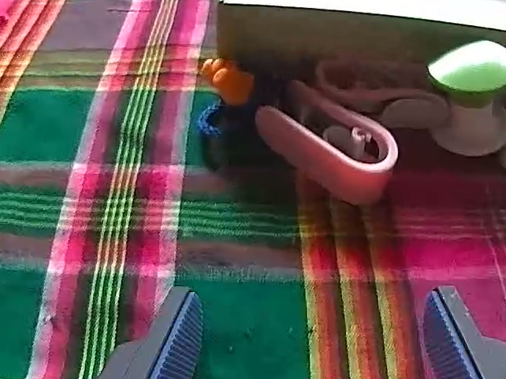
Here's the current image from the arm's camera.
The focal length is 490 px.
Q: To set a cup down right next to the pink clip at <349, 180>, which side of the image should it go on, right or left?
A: right
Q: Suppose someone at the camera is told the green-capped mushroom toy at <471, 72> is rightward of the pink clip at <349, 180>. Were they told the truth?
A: yes
